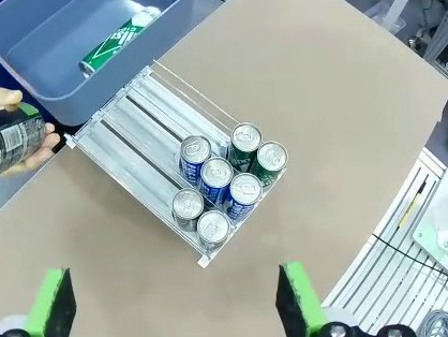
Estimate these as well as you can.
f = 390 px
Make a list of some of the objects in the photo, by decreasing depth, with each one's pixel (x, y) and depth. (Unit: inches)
metal rack tray: [137, 136]; 31.0 in
green soda can: [245, 140]; 24.8 in
silver soda can: [195, 150]; 24.7 in
green soda can: [271, 159]; 24.2 in
silver soda can: [188, 205]; 24.0 in
blue soda can: [217, 173]; 24.0 in
silver soda can: [245, 190]; 23.5 in
silver soda can: [213, 228]; 23.5 in
green soda can: [96, 58]; 21.5 in

